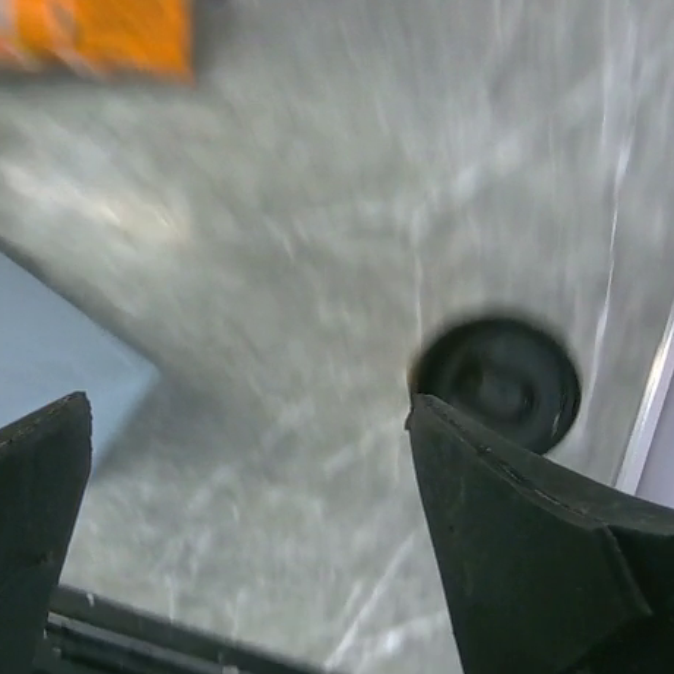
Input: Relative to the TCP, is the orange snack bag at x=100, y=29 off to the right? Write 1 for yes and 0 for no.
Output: 0
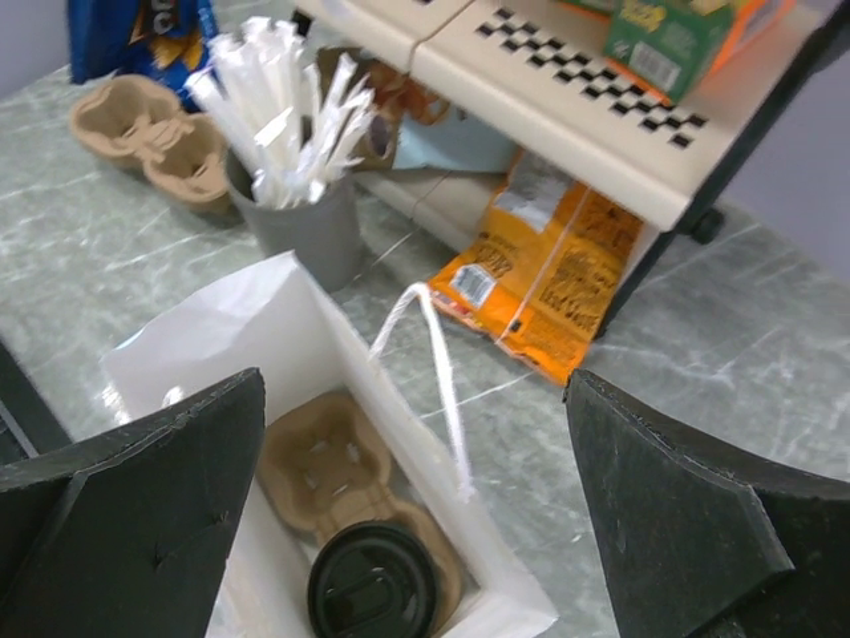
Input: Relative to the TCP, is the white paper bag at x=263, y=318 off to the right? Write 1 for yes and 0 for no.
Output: 0
